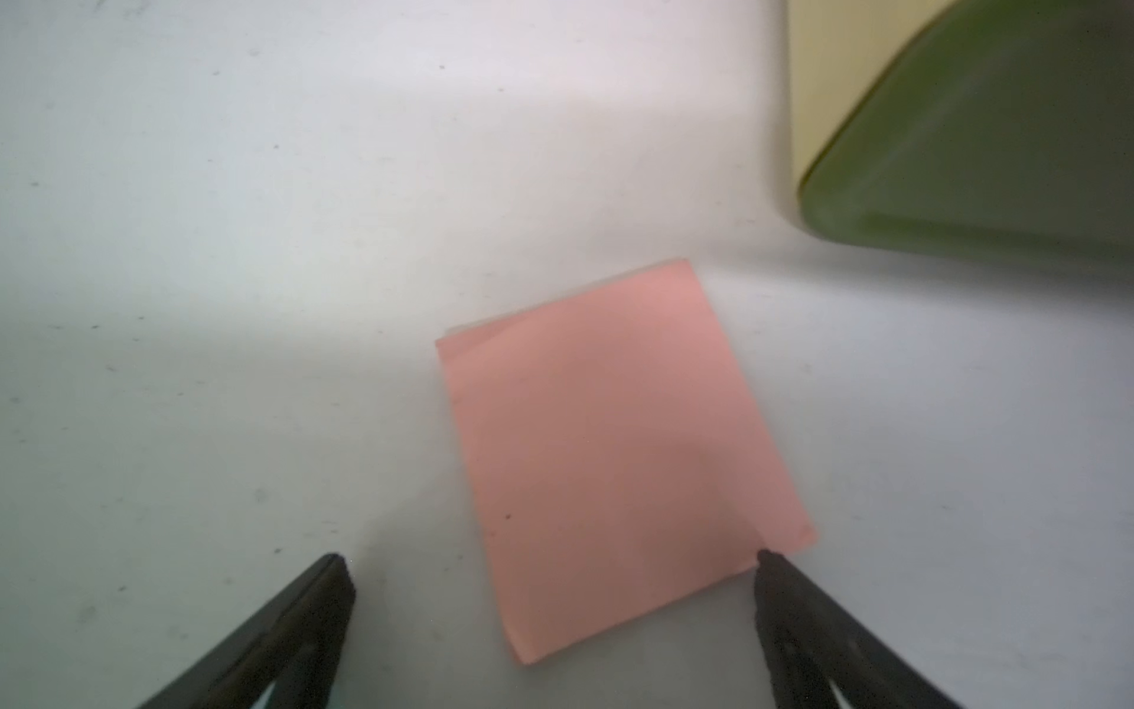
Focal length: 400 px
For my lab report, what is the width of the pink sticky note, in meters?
0.08
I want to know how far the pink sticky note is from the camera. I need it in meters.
0.10
